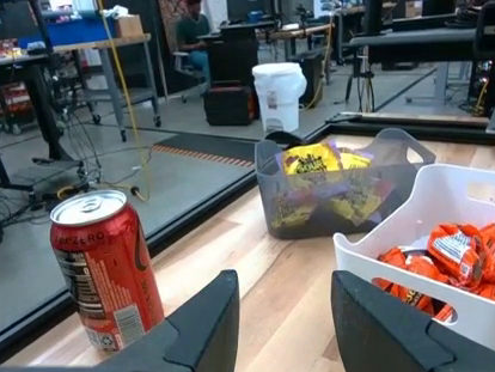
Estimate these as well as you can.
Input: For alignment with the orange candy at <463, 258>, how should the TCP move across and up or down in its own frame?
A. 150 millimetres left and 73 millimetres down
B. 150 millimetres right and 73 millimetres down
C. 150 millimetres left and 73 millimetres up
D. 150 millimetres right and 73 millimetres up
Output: B
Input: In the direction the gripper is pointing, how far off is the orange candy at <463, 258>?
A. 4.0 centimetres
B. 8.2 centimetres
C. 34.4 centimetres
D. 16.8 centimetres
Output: D
